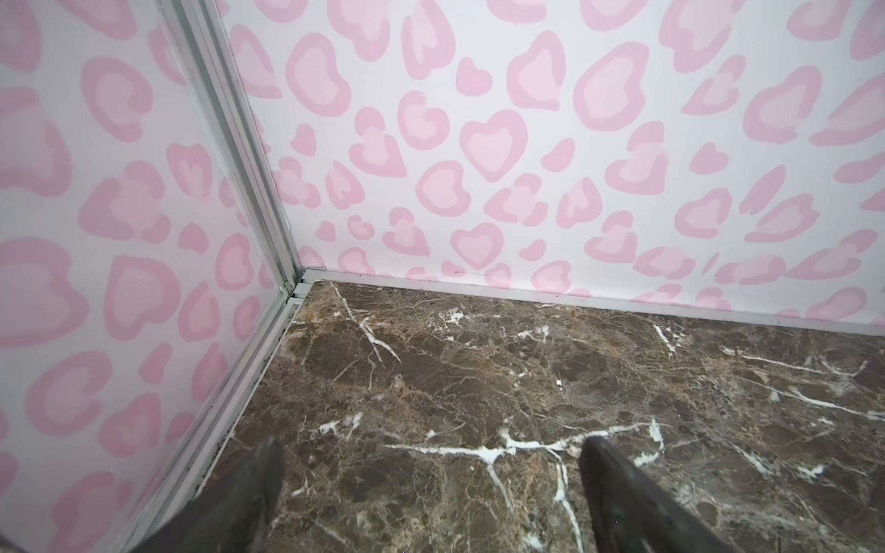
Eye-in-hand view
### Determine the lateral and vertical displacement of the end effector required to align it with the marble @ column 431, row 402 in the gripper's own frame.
0.1 cm left, 17.6 cm down

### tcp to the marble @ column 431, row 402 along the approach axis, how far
approx. 17.8 cm

